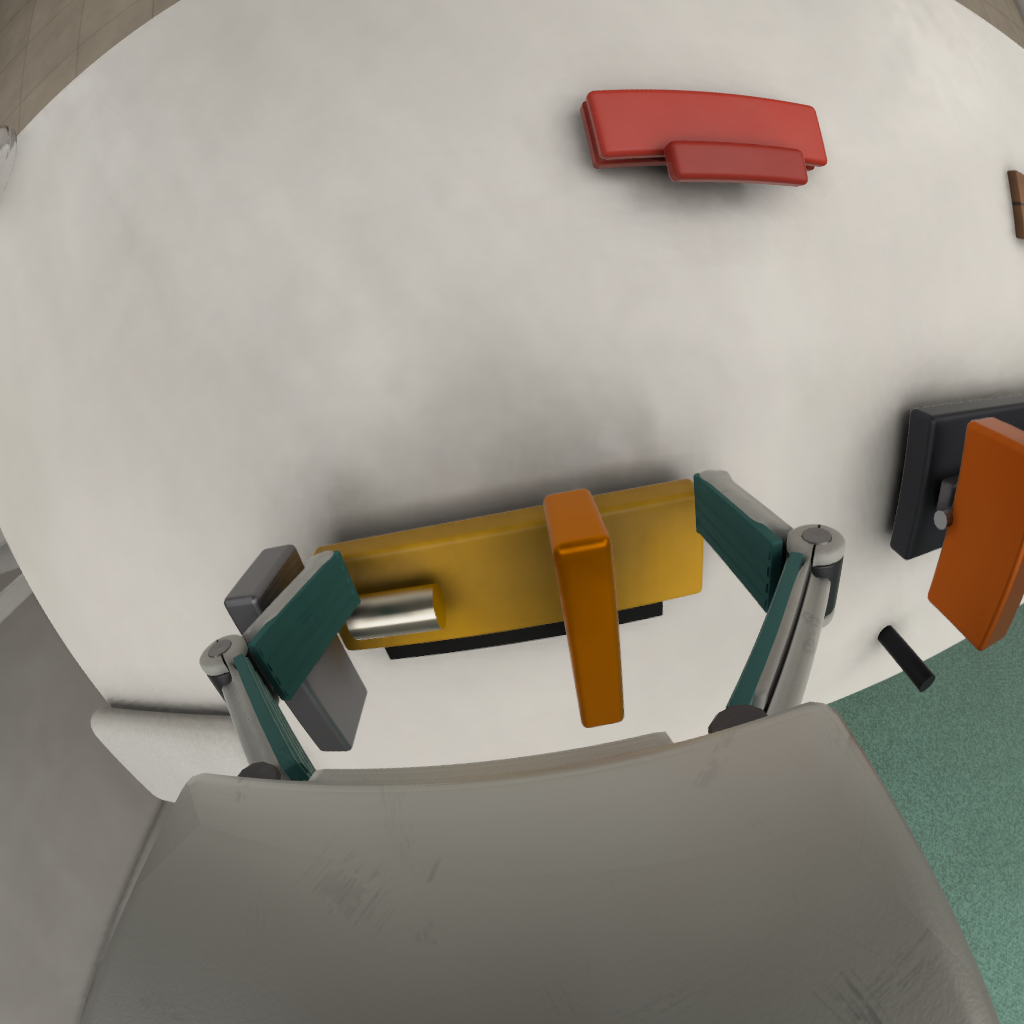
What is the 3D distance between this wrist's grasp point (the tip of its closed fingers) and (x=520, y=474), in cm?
4.4

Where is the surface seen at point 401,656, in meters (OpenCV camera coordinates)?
(-0.056, 0.074, 0.222)

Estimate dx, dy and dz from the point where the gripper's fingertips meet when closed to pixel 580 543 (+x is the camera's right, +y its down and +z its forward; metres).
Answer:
(0.021, -0.001, -0.038)

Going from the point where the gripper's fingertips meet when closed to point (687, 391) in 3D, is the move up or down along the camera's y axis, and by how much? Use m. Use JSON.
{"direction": "up", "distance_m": 0.064}

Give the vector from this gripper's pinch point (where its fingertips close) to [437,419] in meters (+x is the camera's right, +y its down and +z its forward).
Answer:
(-0.032, -0.051, 0.022)

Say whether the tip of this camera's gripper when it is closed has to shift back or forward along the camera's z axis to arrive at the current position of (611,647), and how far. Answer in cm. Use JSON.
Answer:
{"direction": "back", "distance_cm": 2.1}

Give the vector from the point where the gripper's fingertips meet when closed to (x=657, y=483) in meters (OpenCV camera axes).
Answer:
(0.069, -0.024, 0.038)

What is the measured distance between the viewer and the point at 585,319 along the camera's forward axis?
17.7cm

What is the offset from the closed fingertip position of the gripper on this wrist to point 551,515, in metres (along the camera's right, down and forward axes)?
(0.014, -0.010, -0.019)

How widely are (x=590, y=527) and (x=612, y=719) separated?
85 millimetres

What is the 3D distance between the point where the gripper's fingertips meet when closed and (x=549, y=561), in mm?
30

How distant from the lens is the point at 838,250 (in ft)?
0.517

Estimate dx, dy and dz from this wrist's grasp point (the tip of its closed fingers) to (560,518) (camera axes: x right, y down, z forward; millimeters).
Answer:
(16, -9, -23)

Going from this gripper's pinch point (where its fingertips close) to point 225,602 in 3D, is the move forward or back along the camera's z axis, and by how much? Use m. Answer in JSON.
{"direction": "back", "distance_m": 0.030}

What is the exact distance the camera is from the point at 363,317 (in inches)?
6.85

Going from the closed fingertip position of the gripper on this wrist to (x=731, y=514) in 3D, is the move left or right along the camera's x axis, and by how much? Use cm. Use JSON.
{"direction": "right", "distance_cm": 6.8}

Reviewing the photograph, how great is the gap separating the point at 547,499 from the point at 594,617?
4.5cm

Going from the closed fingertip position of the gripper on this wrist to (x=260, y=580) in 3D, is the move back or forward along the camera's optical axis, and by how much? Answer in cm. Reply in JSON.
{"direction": "back", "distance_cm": 2.2}

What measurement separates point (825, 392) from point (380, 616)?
236mm

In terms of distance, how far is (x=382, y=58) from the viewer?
12.1cm
